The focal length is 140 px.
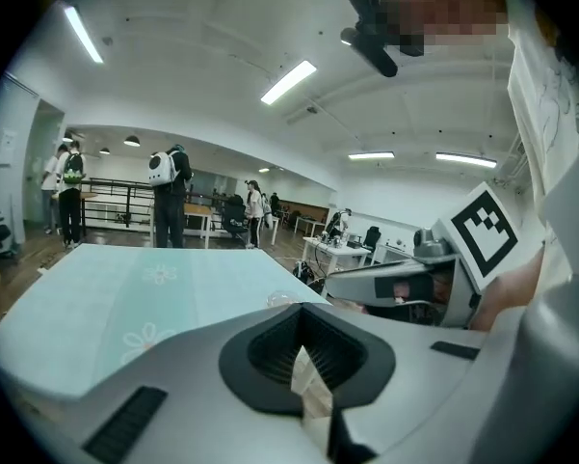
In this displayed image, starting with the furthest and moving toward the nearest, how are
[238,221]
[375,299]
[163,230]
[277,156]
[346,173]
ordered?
[346,173], [277,156], [238,221], [163,230], [375,299]

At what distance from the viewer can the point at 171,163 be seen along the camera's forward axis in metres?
1.436

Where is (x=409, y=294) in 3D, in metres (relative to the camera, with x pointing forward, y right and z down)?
(0.097, 0.104, 0.054)

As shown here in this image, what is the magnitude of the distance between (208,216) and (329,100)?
304.7 centimetres

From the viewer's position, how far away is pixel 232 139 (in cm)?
284.2

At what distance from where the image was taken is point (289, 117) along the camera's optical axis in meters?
3.009

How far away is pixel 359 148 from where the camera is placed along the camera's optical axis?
11.388 feet

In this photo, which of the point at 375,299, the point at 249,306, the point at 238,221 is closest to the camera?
the point at 375,299

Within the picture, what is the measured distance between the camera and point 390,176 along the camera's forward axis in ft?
12.216

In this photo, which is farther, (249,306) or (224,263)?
(224,263)

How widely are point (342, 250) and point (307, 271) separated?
0.556 m

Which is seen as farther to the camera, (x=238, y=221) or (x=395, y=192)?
(x=395, y=192)

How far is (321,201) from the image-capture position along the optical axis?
5467 mm

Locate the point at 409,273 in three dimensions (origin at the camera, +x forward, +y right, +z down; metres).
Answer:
(0.098, 0.102, 0.035)

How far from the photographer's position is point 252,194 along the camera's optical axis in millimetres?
2857

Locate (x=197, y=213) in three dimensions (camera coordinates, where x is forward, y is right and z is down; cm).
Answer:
(207.2, -143.1, -28.8)

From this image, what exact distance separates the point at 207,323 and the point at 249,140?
3.696m

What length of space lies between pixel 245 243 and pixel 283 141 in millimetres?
2813

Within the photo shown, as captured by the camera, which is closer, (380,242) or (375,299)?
(375,299)

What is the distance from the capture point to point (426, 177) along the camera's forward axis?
9.619 feet

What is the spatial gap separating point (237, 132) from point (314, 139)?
227.6 cm

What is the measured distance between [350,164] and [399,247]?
10.868 feet

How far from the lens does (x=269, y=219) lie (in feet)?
10.297
